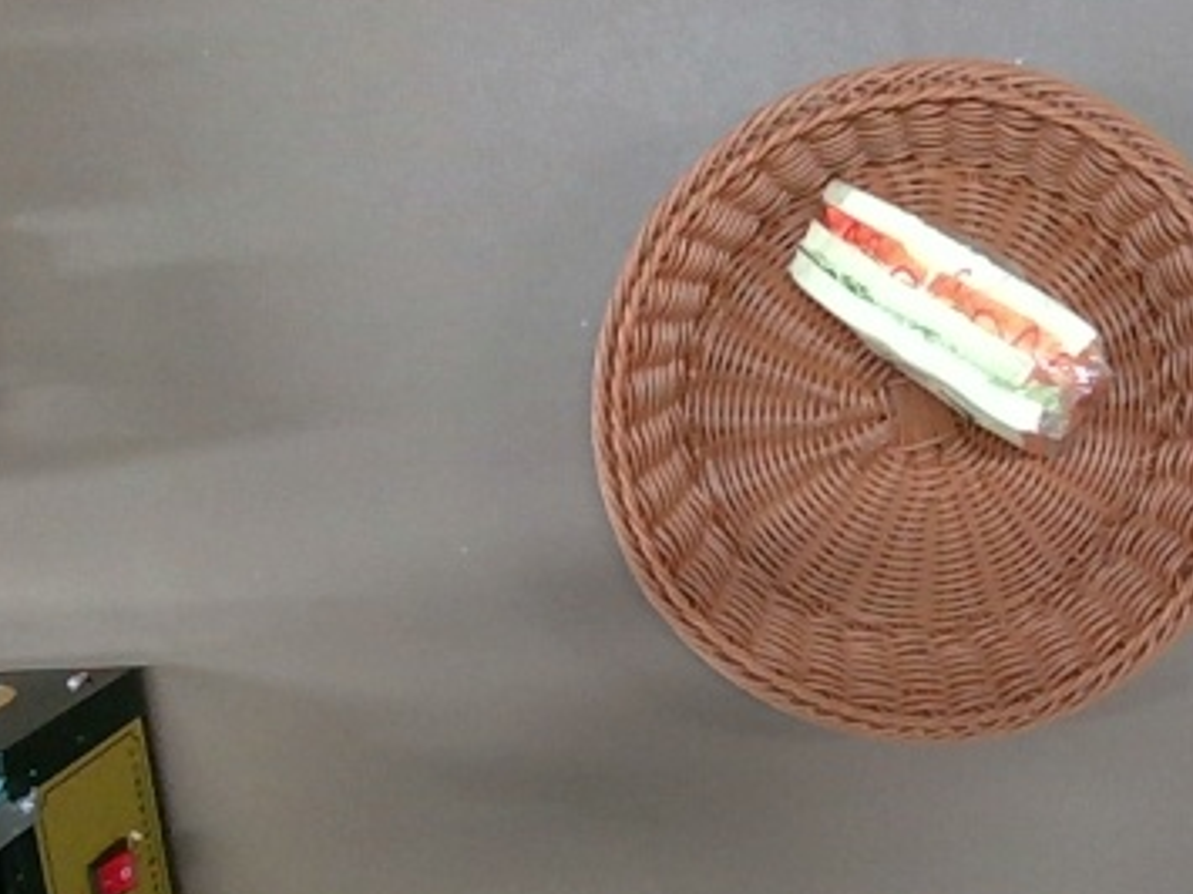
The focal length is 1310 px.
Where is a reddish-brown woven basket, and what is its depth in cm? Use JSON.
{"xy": [895, 573], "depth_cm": 61.7}
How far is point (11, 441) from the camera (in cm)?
63.1
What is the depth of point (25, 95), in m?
0.597
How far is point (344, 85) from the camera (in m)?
0.591
